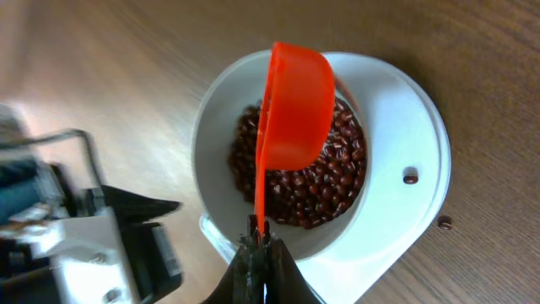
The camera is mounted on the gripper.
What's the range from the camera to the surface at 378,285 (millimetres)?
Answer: Maybe 203 mm.
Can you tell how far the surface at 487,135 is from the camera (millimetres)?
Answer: Maybe 166 mm.
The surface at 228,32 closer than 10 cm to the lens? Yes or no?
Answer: no
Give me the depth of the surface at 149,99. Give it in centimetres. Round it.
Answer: 36 cm from the camera.
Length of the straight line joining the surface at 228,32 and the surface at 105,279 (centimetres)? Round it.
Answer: Approximately 24 cm.
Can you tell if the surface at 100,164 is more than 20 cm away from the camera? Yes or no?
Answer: yes
